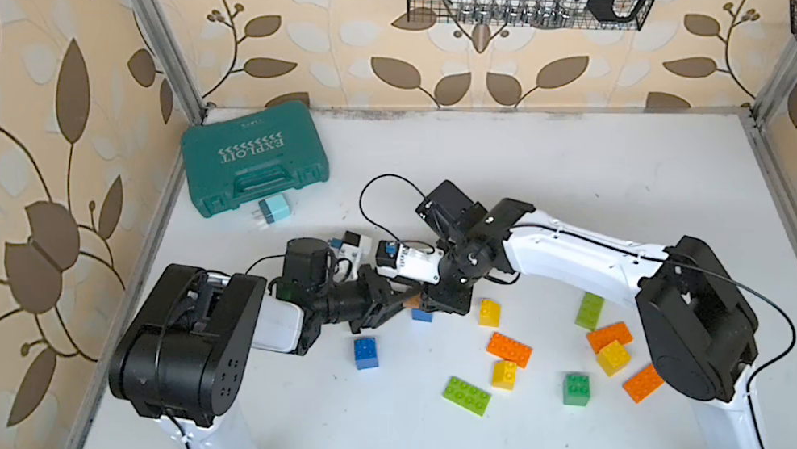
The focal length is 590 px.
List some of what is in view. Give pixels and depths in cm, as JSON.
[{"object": "orange lego brick long", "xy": [501, 345], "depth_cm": 90.7}, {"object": "small teal white box", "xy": [276, 208], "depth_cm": 105.4}, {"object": "yellow lego brick", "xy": [502, 377], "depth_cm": 86.2}, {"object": "orange lego brick", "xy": [604, 337], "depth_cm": 91.2}, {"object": "green plastic tool case", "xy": [239, 161], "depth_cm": 108.7}, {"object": "yellow lego brick", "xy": [616, 358], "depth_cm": 86.4}]
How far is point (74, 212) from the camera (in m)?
0.87
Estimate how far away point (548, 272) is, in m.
0.65
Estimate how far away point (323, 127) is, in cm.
121.0
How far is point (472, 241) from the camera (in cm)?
70.3
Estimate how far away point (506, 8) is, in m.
0.90
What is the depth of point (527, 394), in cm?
87.1
